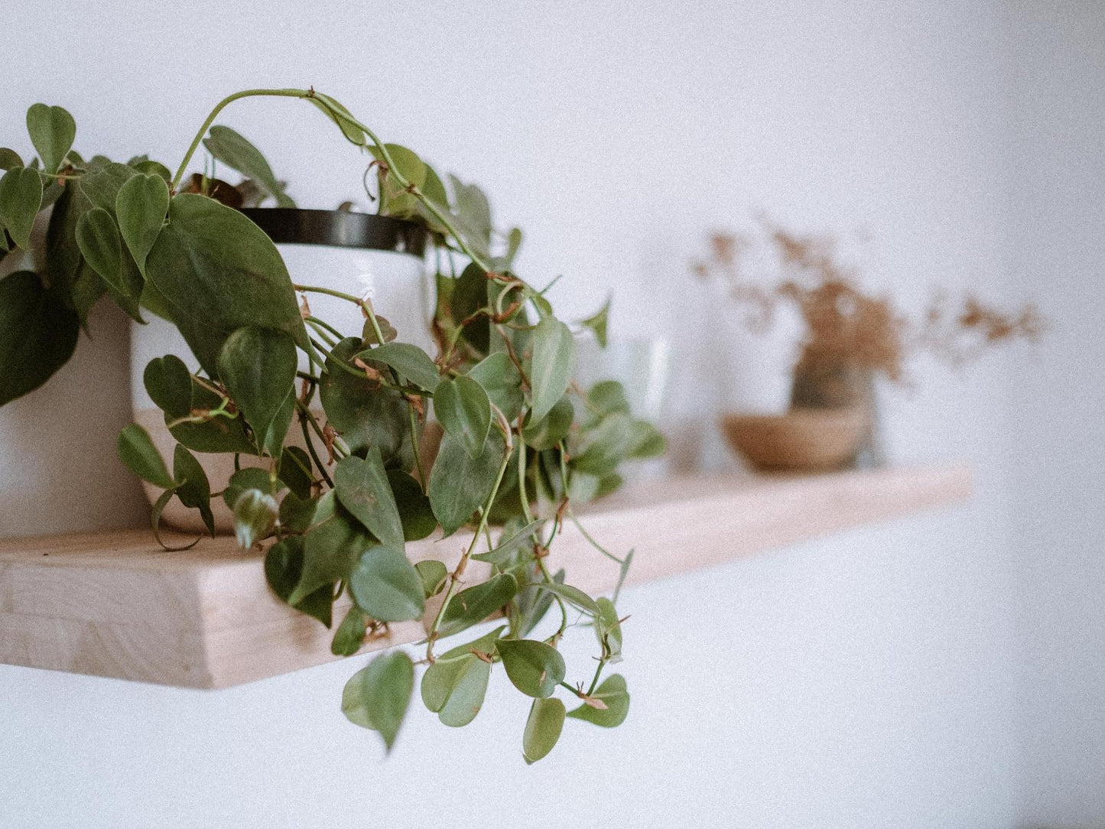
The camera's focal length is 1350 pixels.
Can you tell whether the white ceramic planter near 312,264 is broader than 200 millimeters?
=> No
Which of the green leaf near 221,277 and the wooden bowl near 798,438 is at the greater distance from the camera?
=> the wooden bowl
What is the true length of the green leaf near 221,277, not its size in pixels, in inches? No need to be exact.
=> Roughly 3 inches at its longest.
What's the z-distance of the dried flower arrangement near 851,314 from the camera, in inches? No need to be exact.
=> Roughly 50 inches from the viewpoint.
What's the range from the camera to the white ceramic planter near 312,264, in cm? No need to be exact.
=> That's 65 centimeters.
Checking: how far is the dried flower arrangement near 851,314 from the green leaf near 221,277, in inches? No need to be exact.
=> Looks like 33 inches.
